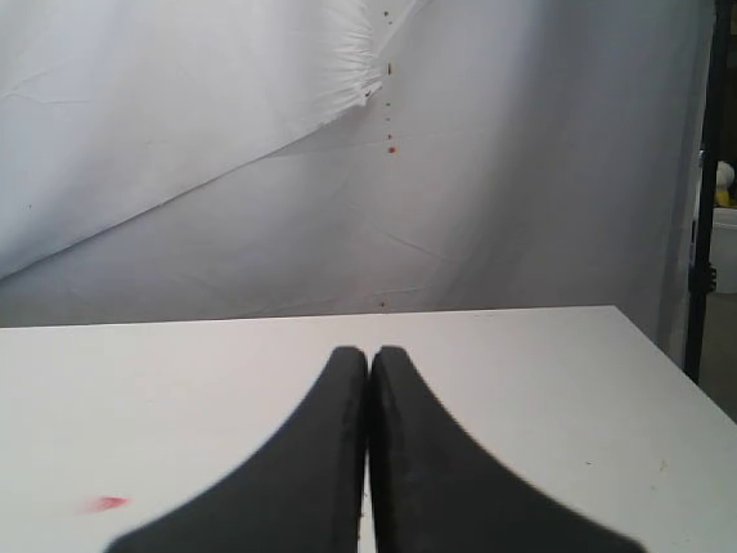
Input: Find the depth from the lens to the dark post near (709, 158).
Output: About 0.935 metres
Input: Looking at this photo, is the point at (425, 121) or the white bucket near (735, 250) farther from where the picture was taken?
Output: The white bucket near (735, 250)
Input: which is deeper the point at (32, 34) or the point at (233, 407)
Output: The point at (32, 34)
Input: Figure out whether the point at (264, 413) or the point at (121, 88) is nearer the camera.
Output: The point at (264, 413)
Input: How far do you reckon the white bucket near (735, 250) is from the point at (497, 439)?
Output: About 2.337 metres
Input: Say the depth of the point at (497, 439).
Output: About 0.502 metres
